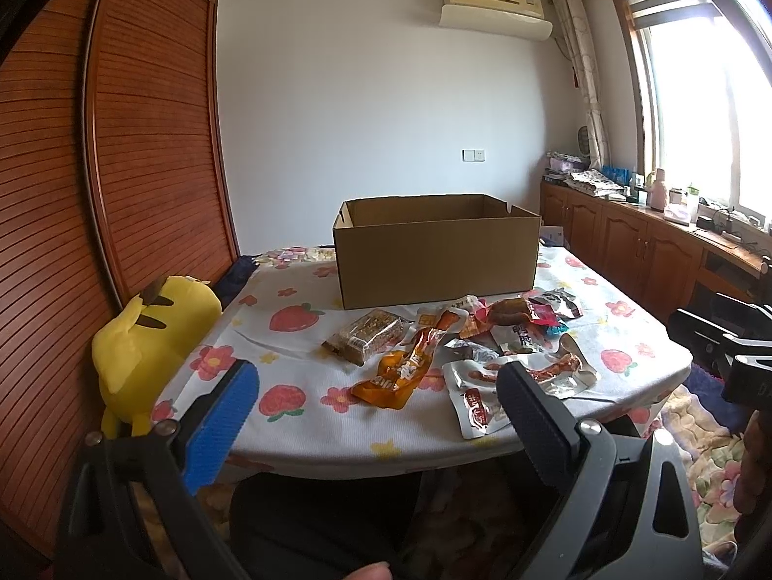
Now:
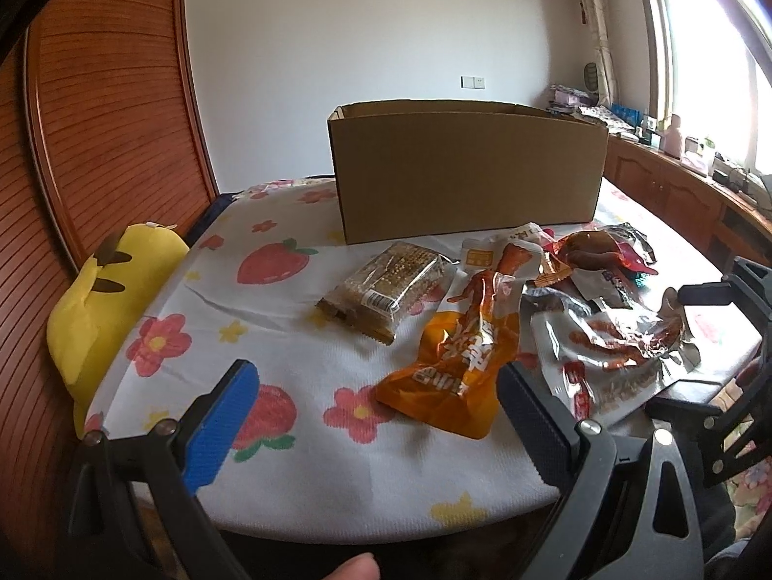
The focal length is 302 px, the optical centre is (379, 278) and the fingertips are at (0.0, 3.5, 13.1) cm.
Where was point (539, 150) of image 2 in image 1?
[481, 243]
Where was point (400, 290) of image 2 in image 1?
[371, 337]
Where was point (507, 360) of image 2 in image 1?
[422, 374]
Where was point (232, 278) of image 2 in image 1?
[266, 326]
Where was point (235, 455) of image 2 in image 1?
[267, 419]
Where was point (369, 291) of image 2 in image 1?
[352, 337]
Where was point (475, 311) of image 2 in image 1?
[412, 350]
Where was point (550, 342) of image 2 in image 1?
[454, 378]
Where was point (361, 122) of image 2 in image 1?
[357, 230]
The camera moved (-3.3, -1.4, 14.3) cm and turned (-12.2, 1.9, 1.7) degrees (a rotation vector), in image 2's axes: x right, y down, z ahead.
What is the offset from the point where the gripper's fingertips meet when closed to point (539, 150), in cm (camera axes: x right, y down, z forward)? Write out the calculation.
Match in image 1: (481, 243)
Lens distortion: too large to triangulate
Estimated depth ~ 25.6 cm
Right of the camera ~ 16.3 cm
Down from the camera ~ -13.1 cm
Offset = (right, down, depth) - fingertips = (16.3, -13.1, 25.6) - (0.0, 3.5, 13.1) = (16.3, -16.6, 12.5) cm
If I closed now, would that point be between the fingertips? no
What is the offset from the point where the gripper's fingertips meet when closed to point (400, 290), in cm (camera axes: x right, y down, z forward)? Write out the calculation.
Match in image 1: (371, 337)
Lens distortion: small
Without the rotation = (371, 337) rotated by (12.2, -1.9, -1.7) degrees = (362, 272)
Shift in x = 362 - 400 = -38 px
Pixels from centre = 362 - 379 = -17 px
Depth = (focal length * move right - pixels from centre * move ahead) / shift = (302 * (-3.3) - (-17) * 14.3) / (-38) = (-996.6 - (-243.1)) / (-38) = -753.5 / (-38) = 19.8 cm
Right of the camera = (x - centre x) * depth / focal length = (400 - 379) * 19.8 / 302 = 1.4 cm
Down from the camera = (y - centre y) * depth / focal length = (290 - 278) * 19.8 / 302 = 0.8 cm
Offset = (right, down, depth) - fingertips = (1.4, 0.8, 19.8) - (0.0, 3.5, 13.1) = (1.4, -2.7, 6.7) cm
If I closed now, would that point be between the fingertips? no
